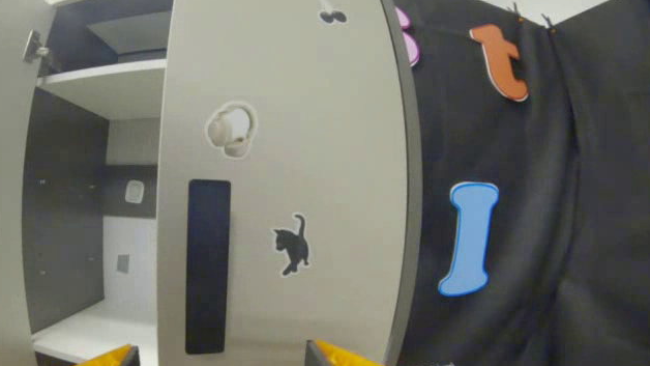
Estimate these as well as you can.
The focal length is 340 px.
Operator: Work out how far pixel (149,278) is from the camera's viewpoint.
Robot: about 58.1 centimetres
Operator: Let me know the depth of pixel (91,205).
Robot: about 51.2 centimetres
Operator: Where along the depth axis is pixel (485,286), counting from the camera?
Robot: about 78.5 centimetres
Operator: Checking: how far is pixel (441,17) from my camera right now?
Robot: about 80.0 centimetres
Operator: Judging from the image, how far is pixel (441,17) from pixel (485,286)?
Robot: about 81.2 centimetres
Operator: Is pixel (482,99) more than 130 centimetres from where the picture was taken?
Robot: no
